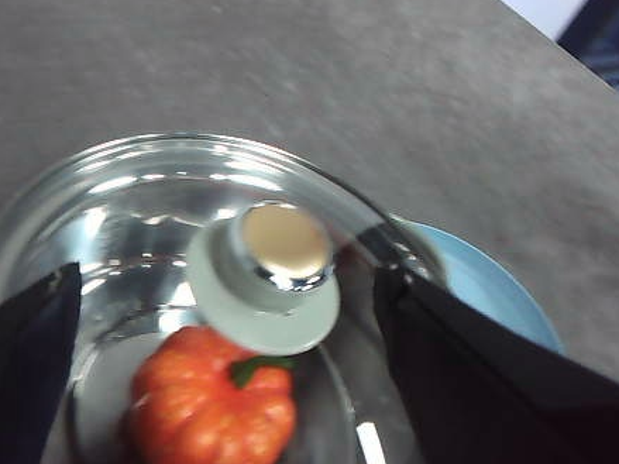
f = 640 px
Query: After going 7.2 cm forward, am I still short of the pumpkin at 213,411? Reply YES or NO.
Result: YES
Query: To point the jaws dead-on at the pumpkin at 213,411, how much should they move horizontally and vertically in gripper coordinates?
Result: left by 0.8 cm, down by 13.4 cm
